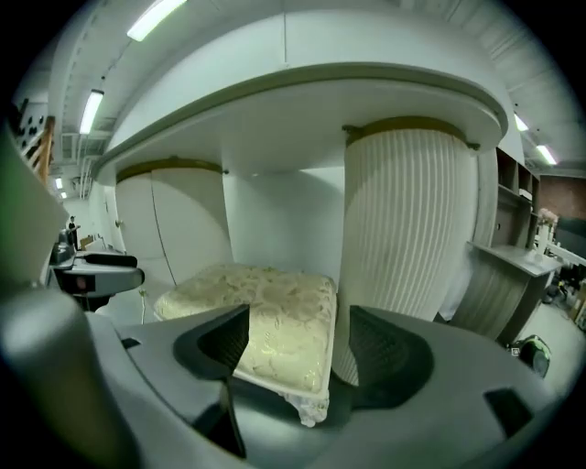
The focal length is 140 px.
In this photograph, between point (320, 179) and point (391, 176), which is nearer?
point (391, 176)

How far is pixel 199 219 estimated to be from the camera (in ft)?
1.166

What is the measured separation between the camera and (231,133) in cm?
22.3

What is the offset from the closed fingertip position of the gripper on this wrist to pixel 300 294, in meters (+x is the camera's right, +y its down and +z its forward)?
(0.017, 0.056, 0.148)

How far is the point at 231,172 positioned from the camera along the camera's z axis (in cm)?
53.2

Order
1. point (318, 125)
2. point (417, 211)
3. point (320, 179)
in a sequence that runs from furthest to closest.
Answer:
1. point (320, 179)
2. point (318, 125)
3. point (417, 211)

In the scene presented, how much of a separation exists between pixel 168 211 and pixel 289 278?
0.344 m

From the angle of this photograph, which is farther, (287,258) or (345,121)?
(287,258)

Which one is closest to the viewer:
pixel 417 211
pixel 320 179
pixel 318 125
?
pixel 417 211

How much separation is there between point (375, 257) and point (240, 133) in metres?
0.352

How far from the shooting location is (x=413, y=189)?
0.156m

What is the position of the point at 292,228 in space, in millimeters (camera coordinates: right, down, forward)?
(-16, -45, 673)

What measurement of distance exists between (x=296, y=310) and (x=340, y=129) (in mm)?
340

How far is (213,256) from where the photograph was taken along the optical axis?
16.20 inches

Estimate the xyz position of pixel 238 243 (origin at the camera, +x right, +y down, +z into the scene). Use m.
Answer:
(-0.329, 0.031, 0.760)

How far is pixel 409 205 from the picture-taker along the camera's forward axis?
0.541 ft

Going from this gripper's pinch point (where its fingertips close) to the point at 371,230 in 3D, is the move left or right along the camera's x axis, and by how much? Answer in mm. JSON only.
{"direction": "right", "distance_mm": 137}

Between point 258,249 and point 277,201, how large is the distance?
0.287 m

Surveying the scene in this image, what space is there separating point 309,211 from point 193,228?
467 millimetres

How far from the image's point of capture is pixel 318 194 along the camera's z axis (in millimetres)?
604

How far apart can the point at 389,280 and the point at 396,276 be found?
0.047ft

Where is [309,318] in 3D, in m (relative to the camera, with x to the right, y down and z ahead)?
(0.020, 0.124, 0.195)

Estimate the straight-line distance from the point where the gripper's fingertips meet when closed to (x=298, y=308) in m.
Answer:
0.127

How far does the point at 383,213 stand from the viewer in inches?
7.80

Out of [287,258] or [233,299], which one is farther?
[287,258]

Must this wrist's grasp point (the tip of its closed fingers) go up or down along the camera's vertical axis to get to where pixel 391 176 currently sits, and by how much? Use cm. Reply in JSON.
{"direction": "up", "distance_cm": 14.6}

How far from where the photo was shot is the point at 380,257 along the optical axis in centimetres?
21.4
